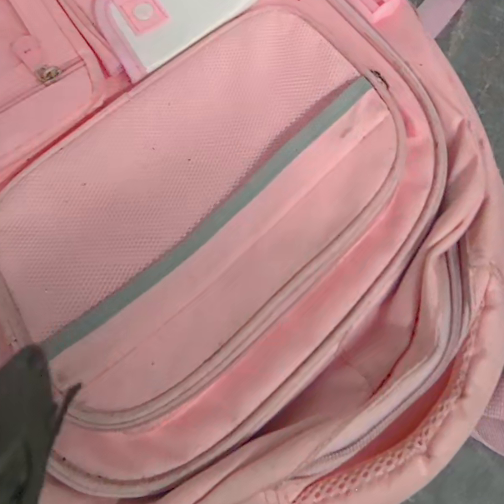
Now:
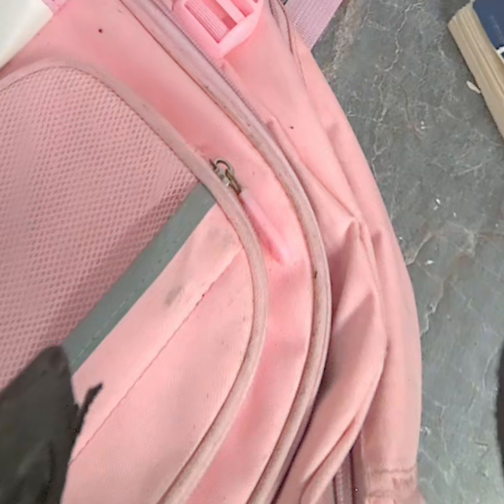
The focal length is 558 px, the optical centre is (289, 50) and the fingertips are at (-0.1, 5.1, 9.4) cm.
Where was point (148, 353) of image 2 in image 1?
[330, 163]
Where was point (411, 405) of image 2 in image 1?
[503, 234]
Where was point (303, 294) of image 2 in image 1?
[428, 157]
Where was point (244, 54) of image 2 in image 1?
[389, 23]
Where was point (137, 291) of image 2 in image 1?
[323, 128]
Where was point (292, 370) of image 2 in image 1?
[421, 197]
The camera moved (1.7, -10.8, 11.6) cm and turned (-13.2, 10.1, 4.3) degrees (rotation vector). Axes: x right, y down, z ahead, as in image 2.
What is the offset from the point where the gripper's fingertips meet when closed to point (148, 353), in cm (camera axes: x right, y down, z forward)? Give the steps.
Same point in image 1: (330, 163)
Lens distortion: small
Without the rotation = (330, 163) rotated by (13.2, -10.1, -4.3) degrees = (235, 33)
Shift in y = 33 - 353 = -320 px
Pixels from centre = 33 - 50 = -17 px
Depth = (focal length · move down - pixels from centre · move ahead) / shift = (558 · (-10.8) - (-17) · 11.6) / (-320) = (-6026.4 - (-197.2)) / (-320) = -5829.2 / (-320) = 18.2 cm
Right of the camera ≈ -4.6 cm
Down from the camera ≈ 9.2 cm
From the fingertips = (right, down, depth) - fingertips = (-4.6, 9.2, 18.2) - (-0.1, 5.1, 9.4) = (-4.5, 4.1, 8.8) cm
Between the fingers? no
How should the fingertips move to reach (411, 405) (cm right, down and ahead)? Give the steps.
Same point in image 1: (503, 234)
Lens distortion: small
Without the rotation = (503, 234) rotated by (13.2, -10.1, -4.3) degrees = (397, 82)
Shift in y = 82 - 405 = -323 px
Pixels from centre = 82 - 50 = 32 px
Depth = (focal length · move down - pixels from centre · move ahead) / shift = (558 · (-10.8) - 32 · 11.6) / (-323) = (-6026.4 - 371.2) / (-323) = -6397.6 / (-323) = 19.8 cm
Right of the camera ≈ 4.3 cm
Down from the camera ≈ 11.8 cm
From the fingertips = (right, down, depth) - fingertips = (4.3, 11.8, 19.8) - (-0.1, 5.1, 9.4) = (4.4, 6.7, 10.4) cm
Between the fingers? no
